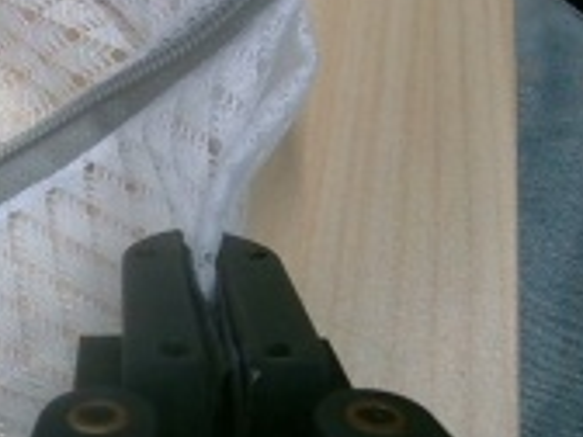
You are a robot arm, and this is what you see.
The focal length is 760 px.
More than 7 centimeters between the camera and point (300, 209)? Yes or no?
yes
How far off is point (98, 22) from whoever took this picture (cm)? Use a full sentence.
The estimated depth of point (98, 22) from the camera is 12.4 centimeters.
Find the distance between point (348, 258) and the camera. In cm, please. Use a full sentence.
From the viewpoint of this photo, point (348, 258) is 13.1 centimeters away.
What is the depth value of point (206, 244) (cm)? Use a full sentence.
Point (206, 244) is at a depth of 9.6 centimeters.
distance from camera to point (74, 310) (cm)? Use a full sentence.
By my estimate, point (74, 310) is 9.9 centimeters from the camera.
